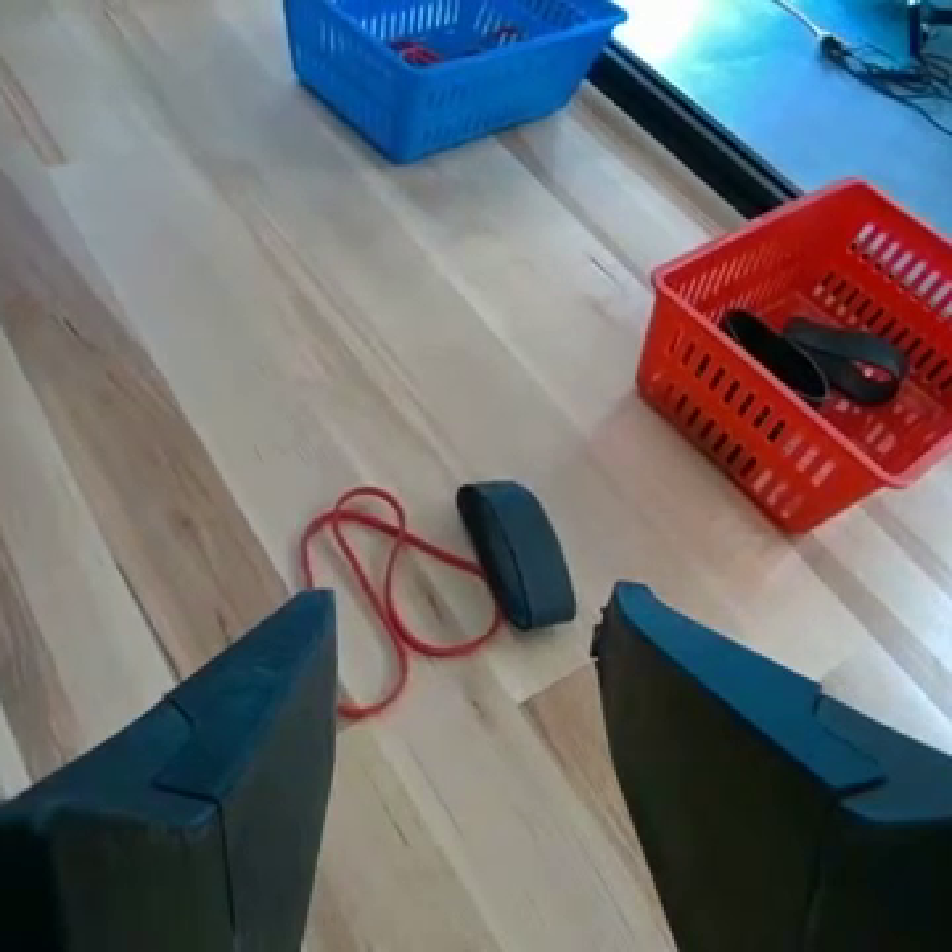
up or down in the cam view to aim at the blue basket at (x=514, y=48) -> Up, as the camera sees it.
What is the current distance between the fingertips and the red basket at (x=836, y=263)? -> It measures 365 mm.
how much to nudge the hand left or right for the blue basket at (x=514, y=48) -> Roughly 43 mm right for the blue basket at (x=514, y=48).
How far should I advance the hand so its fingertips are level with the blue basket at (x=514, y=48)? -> Approximately 345 mm.
